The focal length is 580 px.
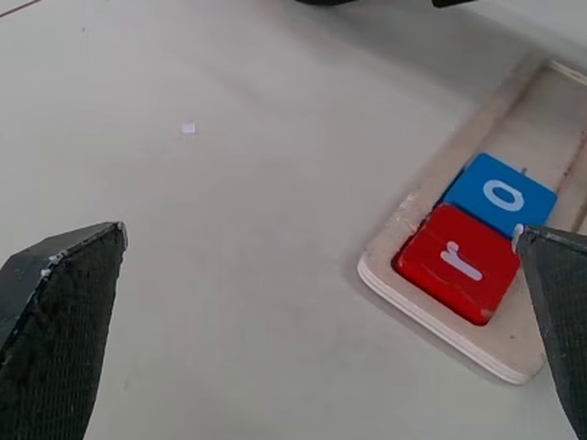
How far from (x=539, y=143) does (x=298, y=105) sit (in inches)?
3.80

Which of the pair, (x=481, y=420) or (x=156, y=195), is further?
(x=156, y=195)

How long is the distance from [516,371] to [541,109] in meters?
0.127

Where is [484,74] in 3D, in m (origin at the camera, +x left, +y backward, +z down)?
(-0.085, -0.259, -0.065)

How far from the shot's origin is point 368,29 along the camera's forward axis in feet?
0.863

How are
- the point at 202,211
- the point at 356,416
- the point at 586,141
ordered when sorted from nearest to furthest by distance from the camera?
1. the point at 356,416
2. the point at 202,211
3. the point at 586,141

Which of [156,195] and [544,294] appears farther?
[156,195]

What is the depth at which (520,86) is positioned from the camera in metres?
0.249

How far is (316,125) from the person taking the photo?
22.0 cm

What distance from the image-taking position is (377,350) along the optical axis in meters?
0.167

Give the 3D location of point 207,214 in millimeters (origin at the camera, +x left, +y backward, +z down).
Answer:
(28, -184, -2)

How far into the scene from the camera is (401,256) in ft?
0.584

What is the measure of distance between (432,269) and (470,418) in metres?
0.043

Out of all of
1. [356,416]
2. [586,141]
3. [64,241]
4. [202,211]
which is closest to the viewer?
[64,241]

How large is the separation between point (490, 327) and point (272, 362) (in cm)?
6.5

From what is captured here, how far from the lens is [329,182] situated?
0.668 feet

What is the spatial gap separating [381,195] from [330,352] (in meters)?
0.065

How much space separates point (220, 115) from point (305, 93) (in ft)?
0.125

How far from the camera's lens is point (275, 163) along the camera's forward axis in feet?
0.671

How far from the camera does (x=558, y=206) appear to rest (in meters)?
0.206

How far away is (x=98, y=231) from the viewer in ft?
0.301

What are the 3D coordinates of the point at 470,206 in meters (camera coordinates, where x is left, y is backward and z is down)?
(-0.059, -0.195, -0.004)

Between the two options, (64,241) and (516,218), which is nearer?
(64,241)
